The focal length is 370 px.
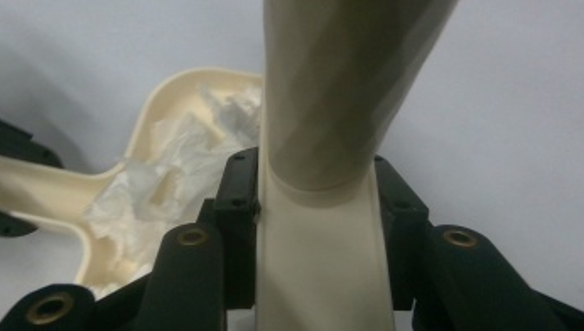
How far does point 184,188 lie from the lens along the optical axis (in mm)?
163

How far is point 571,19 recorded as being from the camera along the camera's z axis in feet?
0.810

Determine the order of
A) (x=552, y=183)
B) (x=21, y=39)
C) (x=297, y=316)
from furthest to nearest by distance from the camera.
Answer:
(x=21, y=39) → (x=552, y=183) → (x=297, y=316)

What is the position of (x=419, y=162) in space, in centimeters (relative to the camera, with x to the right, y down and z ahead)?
(6.7, -0.1, 19.8)

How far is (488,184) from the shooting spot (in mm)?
194

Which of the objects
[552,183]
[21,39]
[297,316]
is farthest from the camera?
[21,39]

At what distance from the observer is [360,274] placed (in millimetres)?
75

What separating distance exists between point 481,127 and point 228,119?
0.139m

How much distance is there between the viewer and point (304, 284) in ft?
0.243

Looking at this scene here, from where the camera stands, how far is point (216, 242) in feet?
0.234

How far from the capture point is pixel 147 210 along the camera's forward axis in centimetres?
15.6

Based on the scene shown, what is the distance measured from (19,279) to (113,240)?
0.056 metres

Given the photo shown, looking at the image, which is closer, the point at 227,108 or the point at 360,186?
the point at 360,186

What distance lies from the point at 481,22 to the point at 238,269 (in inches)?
9.48

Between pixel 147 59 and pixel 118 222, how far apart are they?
0.116 metres

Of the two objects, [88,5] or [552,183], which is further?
[88,5]

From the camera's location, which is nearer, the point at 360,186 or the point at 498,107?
the point at 360,186

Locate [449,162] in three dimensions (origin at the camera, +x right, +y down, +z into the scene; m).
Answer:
(0.083, -0.001, 0.198)

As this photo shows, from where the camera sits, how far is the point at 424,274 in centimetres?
7.6

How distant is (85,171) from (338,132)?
0.174 meters

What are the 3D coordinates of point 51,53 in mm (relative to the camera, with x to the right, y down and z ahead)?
(-155, -73, 224)

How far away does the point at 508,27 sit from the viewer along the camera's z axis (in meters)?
0.242

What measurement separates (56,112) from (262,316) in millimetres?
198
